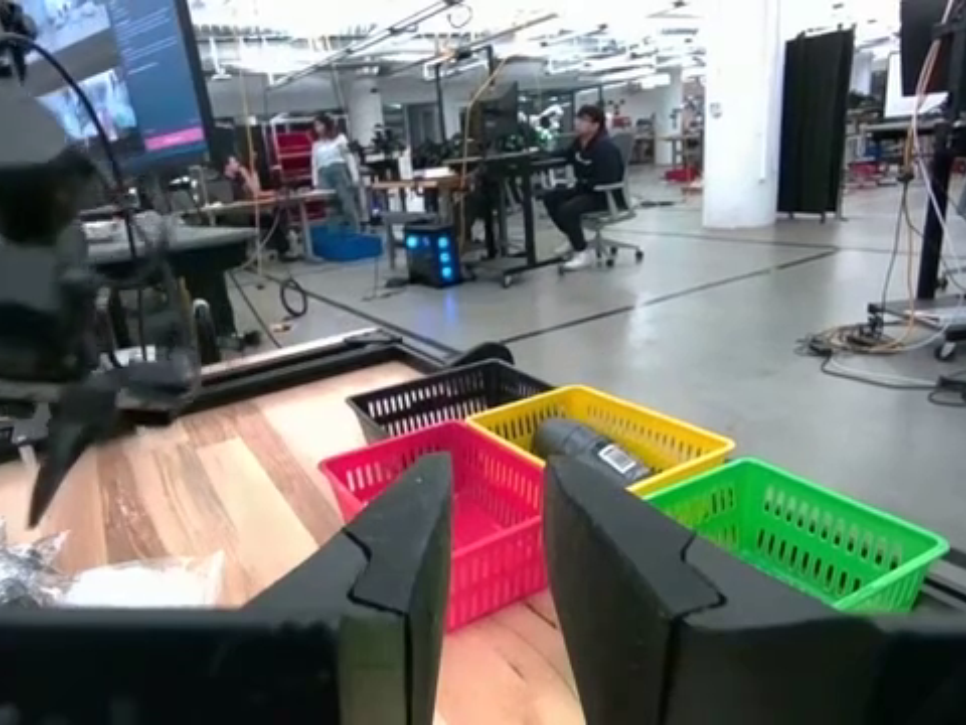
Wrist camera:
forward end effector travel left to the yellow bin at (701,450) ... 0.286 m.
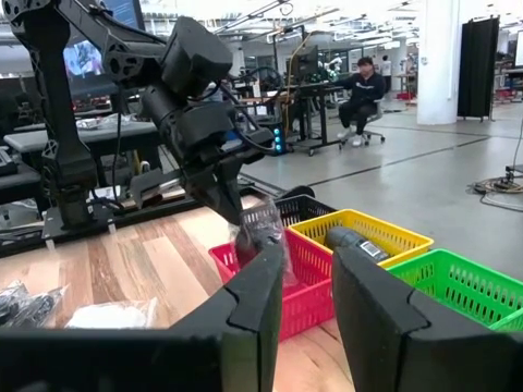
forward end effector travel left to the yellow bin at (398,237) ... 0.312 m.
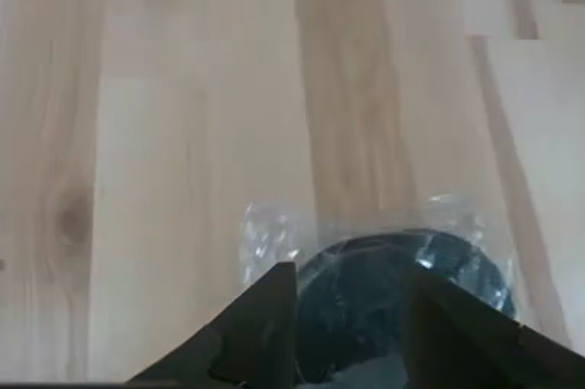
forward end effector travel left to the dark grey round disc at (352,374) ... 0.045 m.
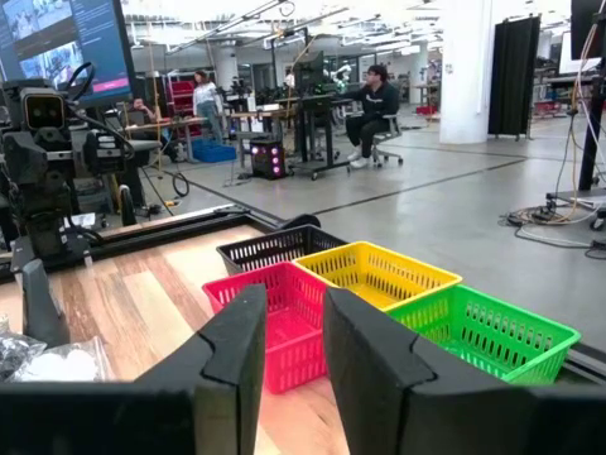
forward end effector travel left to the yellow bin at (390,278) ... 0.340 m.
